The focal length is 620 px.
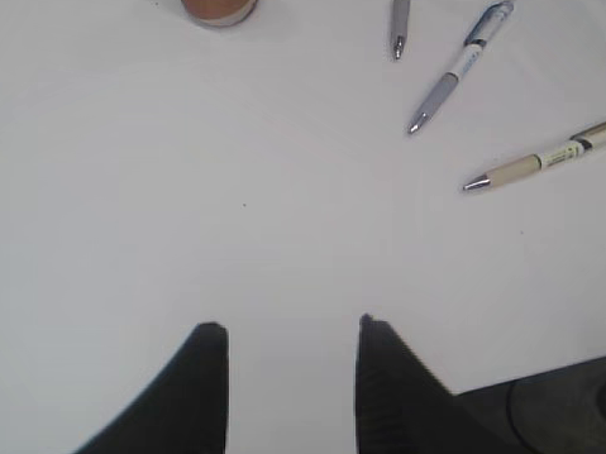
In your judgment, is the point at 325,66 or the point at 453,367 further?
the point at 325,66

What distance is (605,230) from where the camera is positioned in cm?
41.6

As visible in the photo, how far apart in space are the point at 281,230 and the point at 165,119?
11.0cm

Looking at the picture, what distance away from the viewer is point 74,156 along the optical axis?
39.4cm

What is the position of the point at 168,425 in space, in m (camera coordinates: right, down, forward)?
(-0.018, 0.026, 0.083)

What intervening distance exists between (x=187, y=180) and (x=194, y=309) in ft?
0.28

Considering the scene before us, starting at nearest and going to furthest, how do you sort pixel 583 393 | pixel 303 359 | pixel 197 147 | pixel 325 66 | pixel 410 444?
pixel 410 444 < pixel 303 359 < pixel 197 147 < pixel 325 66 < pixel 583 393

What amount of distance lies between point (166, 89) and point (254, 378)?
0.20 m

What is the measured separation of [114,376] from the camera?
351 millimetres

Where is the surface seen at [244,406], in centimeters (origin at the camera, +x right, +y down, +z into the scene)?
(-3.3, 10.1, 35.3)

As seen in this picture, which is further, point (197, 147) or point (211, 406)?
point (197, 147)

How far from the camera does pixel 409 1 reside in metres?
0.46

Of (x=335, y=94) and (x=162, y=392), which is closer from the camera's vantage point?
(x=162, y=392)

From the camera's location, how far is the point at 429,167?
1.373 feet

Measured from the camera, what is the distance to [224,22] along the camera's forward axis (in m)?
0.43

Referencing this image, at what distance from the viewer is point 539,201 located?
0.42 meters

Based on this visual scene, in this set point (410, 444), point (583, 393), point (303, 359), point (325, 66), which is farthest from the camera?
point (583, 393)

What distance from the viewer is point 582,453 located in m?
1.08

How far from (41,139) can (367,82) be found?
22.3 centimetres

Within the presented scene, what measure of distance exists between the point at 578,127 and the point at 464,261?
0.446 ft

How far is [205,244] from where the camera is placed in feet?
1.26

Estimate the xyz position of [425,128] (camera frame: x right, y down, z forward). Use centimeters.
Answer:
(8.4, -6.8, 42.9)

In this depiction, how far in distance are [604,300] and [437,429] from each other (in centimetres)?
36.0
